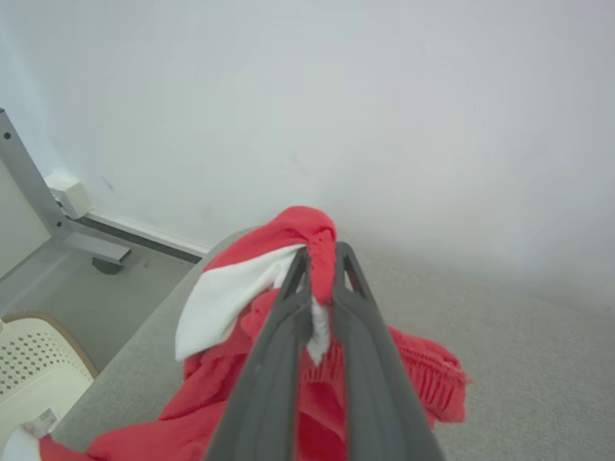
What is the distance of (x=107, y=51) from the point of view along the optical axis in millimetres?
483

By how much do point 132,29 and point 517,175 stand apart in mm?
561

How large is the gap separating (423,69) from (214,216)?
42.1cm

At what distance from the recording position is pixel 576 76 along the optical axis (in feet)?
1.034

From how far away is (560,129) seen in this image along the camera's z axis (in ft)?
1.130

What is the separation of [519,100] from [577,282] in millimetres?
285

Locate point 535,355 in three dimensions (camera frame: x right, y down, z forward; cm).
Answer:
(25.1, 13.7, 32.2)

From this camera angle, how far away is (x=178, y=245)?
69.4cm

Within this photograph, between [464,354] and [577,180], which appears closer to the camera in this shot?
[464,354]

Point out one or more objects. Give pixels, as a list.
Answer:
- red-and-white garment [293,230]

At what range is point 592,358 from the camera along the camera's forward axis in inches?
12.91

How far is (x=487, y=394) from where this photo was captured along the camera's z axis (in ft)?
0.905

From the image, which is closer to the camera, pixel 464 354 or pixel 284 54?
pixel 464 354

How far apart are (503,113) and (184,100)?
441mm

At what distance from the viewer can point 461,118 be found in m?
0.374

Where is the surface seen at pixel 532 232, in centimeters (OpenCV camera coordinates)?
(31.1, 0.2, 41.6)

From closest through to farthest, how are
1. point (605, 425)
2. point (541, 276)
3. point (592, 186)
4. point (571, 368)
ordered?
point (605, 425) → point (571, 368) → point (592, 186) → point (541, 276)

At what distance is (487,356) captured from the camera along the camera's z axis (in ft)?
1.022
